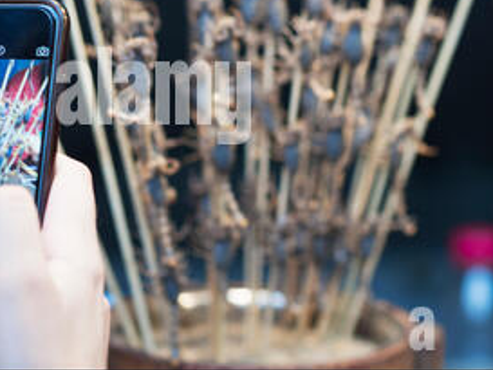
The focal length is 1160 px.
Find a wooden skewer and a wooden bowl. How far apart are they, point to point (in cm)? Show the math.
Wooden skewer: pixel (434, 91), depth ≈ 58.1 cm
Wooden bowl: pixel (369, 331), depth ≈ 58.8 cm
Gap across the image ≈ 12.5 cm
Depth gap = 58.8 − 58.1 = 0.7 cm
Straight-line distance = √(gap across the image² + depth gap²) = √(12.5² + 0.7²) = 12.5 cm
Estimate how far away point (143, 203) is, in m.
0.548
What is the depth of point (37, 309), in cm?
39.2
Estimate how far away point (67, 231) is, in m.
0.421
